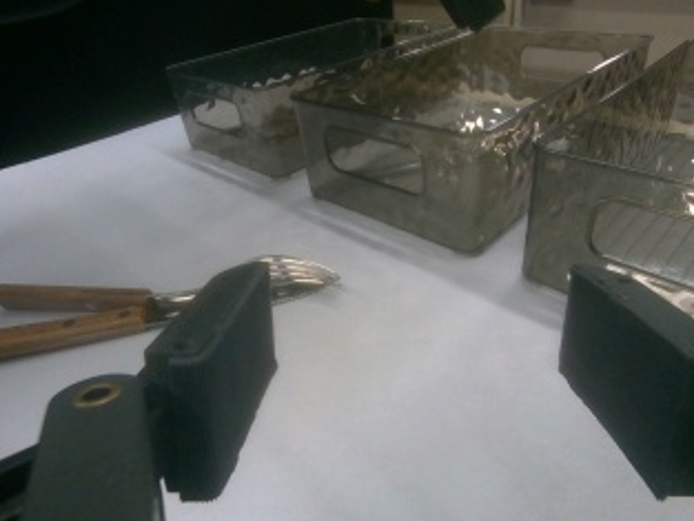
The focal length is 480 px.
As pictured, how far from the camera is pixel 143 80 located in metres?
0.62

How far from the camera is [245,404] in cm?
8.4

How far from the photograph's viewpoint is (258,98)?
0.37 m

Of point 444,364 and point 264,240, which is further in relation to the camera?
point 264,240

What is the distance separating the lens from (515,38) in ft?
1.49

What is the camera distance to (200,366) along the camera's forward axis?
0.07m

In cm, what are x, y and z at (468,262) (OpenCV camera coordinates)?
(7.3, 0.1, 28.3)

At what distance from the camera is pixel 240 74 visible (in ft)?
1.65

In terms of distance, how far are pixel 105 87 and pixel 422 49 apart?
0.40m

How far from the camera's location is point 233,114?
0.40m

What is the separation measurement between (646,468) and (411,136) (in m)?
0.22

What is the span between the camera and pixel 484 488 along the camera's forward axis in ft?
0.56

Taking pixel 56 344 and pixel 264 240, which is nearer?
pixel 56 344

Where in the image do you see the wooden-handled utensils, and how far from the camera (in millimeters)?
(72, 318), 280 millimeters

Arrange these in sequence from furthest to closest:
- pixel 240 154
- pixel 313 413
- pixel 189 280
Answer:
pixel 240 154
pixel 189 280
pixel 313 413

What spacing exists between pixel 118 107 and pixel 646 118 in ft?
1.90

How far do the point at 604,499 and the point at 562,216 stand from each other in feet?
0.40

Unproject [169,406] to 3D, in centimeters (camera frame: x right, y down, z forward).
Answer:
(-2.5, 2.1, 6.9)
